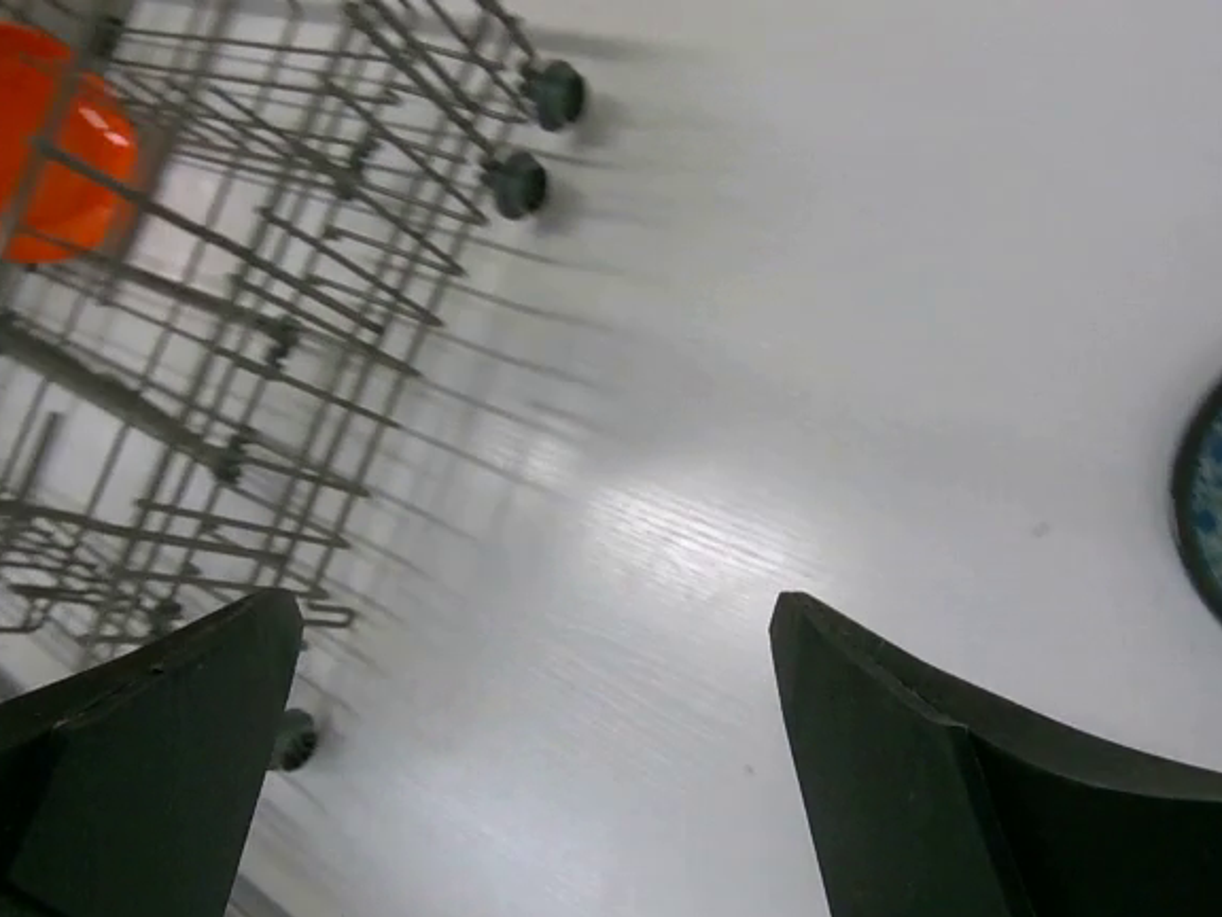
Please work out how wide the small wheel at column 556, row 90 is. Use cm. approx. 3.1 cm
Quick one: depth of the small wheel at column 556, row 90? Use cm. approx. 43.3 cm
